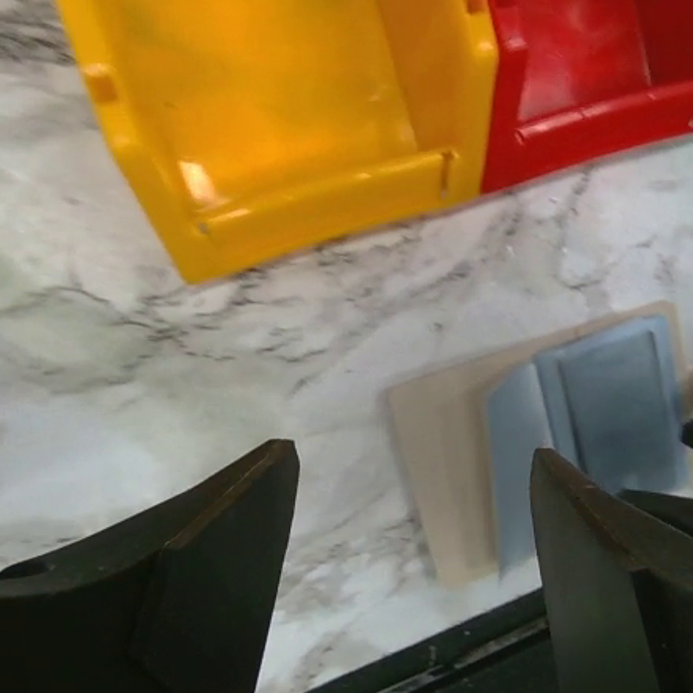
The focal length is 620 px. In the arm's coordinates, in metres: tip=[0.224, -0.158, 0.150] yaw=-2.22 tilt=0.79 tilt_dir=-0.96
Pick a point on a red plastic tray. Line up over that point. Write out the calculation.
Red plastic tray: at (599, 78)
Going straight down, the gripper lands at: (330, 391)
Gap right in the image ≈ 0.125 m
Gap up in the image ≈ 0.144 m
Image right, in the arm's axes = (cos(yaw), sin(yaw)) = (cos(-2.22), sin(-2.22)) = (-0.605, -0.797)
Image up, in the arm's axes = (-sin(yaw), cos(yaw)) = (0.797, -0.605)
Move = gap right × image right + gap up × image up = 0.125 × (-0.605, -0.797) + 0.144 × (0.797, -0.605) = (0.039, -0.187) m
Target = tip + move = (0.224, -0.158) + (0.039, -0.187) = (0.263, -0.345) m
Length of the move = √(0.039² + (-0.187)²) = 0.191 m
Already lined up (within 0.02 m)? 0.191 ≥ 0.02, so no
